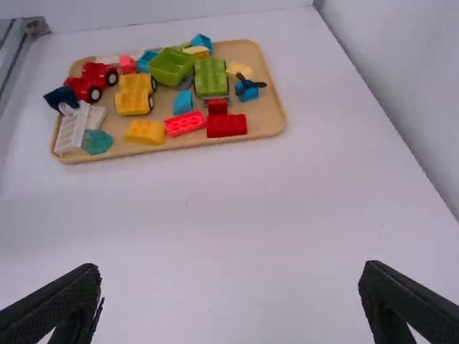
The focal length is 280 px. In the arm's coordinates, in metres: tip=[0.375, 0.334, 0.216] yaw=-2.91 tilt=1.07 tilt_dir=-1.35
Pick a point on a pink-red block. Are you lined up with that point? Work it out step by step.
Pink-red block: at (188, 122)
Going straight down, the gripper lands at: (232, 343)
Gap right in the picture ≈ -0.068 m
Gap up in the picture ≈ 0.312 m
Picture right, in the arm's axes = (cos(yaw), sin(yaw)) = (cos(-2.91), sin(-2.91)) = (-0.973, -0.230)
Picture up, in the arm's axes = (-sin(yaw), cos(yaw)) = (0.230, -0.973)
Move = gap right × picture right + gap up × picture up = -0.068 × (-0.973, -0.230) + 0.312 × (0.230, -0.973) = (0.138, -0.288) m
Target = tip + move = (0.375, 0.334) + (0.138, -0.288) = (0.513, 0.046) m
Length of the move = √(0.138² + (-0.288)²) = 0.319 m
Lined up (within 0.02 m)? 0.319 ≥ 0.02, so no
